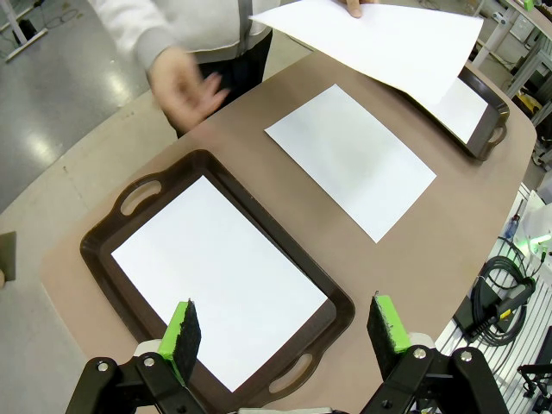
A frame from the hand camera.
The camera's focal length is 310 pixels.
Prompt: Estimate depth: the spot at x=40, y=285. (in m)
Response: 1.249 m

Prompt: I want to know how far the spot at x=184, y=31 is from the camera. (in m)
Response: 0.520 m

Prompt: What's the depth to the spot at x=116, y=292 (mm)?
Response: 449 mm

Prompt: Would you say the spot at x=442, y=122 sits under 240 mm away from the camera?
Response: no

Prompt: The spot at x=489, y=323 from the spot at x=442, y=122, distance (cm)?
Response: 48.5 cm

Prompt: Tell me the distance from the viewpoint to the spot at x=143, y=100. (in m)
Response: 1.681 m

